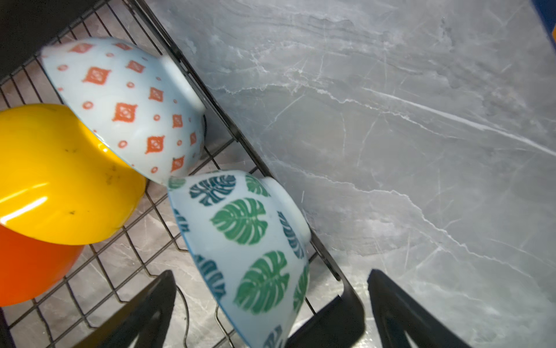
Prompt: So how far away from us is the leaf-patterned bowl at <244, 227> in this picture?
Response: 3.6 in

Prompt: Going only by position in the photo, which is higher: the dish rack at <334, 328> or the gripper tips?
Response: the gripper tips

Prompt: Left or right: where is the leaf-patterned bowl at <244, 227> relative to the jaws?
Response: left

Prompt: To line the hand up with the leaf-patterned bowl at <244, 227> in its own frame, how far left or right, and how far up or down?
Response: left: 0.5 in / up: 1.0 in

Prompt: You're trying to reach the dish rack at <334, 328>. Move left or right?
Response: right

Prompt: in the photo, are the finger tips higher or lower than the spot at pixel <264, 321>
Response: higher

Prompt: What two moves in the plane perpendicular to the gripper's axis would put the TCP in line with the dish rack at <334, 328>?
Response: right: 1.8 in / down: 2.8 in

